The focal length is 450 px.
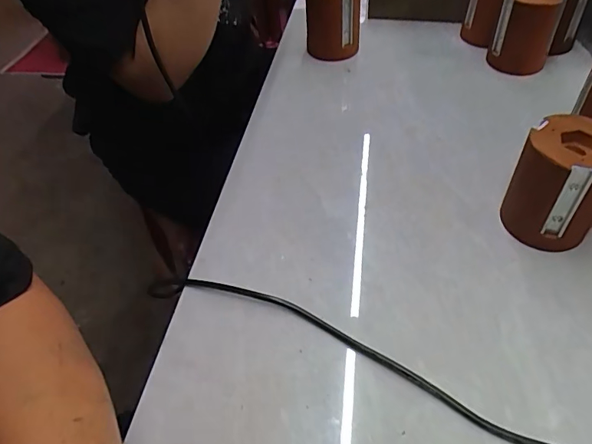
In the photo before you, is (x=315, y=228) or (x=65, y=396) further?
(x=315, y=228)

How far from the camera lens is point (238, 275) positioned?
41.6cm

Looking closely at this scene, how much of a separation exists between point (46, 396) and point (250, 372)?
5.75 inches

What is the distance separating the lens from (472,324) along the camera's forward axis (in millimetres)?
376

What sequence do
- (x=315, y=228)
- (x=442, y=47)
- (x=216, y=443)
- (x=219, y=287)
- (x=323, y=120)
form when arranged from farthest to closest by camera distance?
(x=442, y=47)
(x=323, y=120)
(x=315, y=228)
(x=219, y=287)
(x=216, y=443)

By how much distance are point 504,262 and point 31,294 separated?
0.377 metres

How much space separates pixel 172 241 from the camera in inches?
34.11

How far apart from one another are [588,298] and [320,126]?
33.2cm

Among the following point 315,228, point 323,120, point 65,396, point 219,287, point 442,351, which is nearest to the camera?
point 65,396

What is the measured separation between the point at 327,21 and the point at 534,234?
1.344ft

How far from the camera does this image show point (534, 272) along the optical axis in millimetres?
404

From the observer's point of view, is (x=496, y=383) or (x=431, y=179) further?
(x=431, y=179)

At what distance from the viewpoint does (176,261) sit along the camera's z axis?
0.918 m

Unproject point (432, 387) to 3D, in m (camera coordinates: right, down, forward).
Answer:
(0.102, 0.122, 0.338)

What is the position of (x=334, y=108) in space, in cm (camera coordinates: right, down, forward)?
(4.9, -14.3, 56.3)

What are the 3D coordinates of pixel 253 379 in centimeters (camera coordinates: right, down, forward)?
(-3.2, 12.0, 35.5)

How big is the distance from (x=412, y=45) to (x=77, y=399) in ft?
2.060

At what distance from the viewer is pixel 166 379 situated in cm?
36.2

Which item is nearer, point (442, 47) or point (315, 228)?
point (315, 228)

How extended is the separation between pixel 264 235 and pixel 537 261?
25.8cm

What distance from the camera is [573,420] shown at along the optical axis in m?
0.323

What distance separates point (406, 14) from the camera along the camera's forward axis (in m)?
0.718

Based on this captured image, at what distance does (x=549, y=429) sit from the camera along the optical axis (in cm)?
32.1
